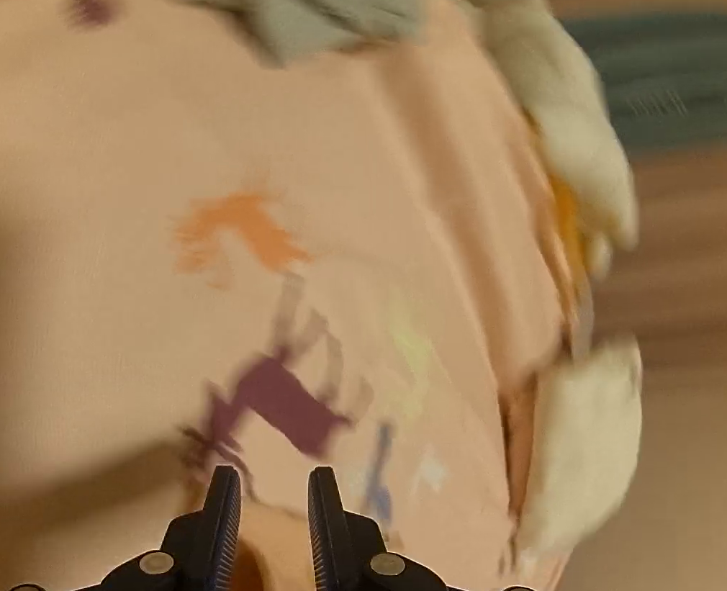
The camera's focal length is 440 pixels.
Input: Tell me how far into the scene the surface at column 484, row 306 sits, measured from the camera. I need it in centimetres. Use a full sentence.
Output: Relative to the camera, the surface at column 484, row 306 sits at a depth of 43.9 centimetres.
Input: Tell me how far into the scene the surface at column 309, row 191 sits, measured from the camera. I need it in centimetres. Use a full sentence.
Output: The z-distance from the camera to the surface at column 309, row 191 is 23.2 centimetres.
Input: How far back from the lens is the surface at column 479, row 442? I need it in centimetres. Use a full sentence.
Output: From where the picture was taken, the surface at column 479, row 442 is about 40.5 centimetres away.
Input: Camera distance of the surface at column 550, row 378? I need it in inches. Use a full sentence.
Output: From the lens, the surface at column 550, row 378 is about 18.0 inches away.
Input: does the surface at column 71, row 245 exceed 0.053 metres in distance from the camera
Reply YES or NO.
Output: YES.
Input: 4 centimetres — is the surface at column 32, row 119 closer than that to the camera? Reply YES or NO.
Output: NO.
